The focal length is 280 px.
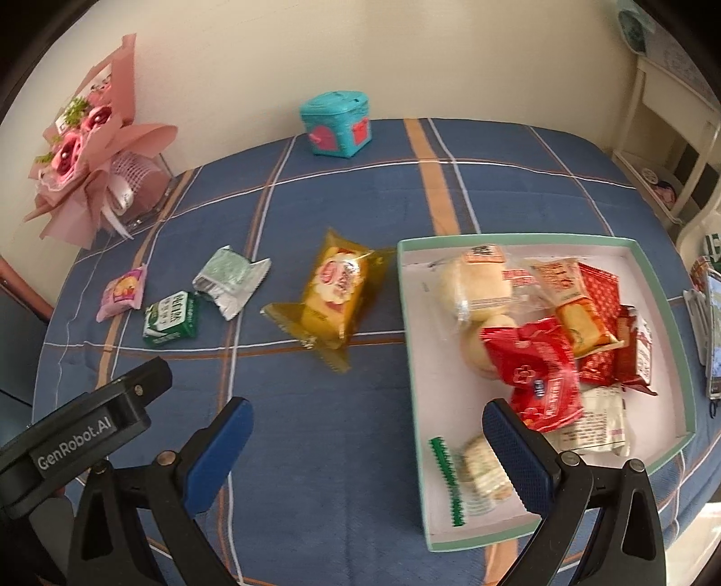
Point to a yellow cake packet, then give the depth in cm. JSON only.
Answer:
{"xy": [336, 299], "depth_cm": 19.0}

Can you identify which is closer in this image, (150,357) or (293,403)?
(293,403)

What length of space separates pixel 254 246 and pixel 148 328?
15.0cm

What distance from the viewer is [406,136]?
0.36 metres

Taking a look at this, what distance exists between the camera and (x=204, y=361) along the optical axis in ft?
0.75

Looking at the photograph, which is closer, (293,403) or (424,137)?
(293,403)

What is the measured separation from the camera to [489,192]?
28.0 centimetres

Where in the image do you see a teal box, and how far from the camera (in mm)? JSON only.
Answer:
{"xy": [338, 124], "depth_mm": 296}

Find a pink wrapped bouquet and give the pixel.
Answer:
[86, 144]

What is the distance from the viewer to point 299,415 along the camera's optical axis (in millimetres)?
199

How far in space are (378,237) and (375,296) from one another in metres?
0.07

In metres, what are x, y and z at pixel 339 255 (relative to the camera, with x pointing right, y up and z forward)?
(-0.020, 0.046, 0.203)

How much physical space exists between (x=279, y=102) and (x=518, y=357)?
0.50 meters

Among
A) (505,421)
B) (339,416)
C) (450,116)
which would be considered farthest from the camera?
(450,116)

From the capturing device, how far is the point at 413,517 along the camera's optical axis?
0.15 metres

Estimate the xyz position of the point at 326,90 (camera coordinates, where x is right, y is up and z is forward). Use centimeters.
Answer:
(-6.4, 37.7, 34.4)

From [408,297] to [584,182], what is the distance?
363 mm

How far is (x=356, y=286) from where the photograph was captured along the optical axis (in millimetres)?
207

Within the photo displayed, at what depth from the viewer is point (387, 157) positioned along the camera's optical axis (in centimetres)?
32.9

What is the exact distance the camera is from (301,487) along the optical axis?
0.566 ft
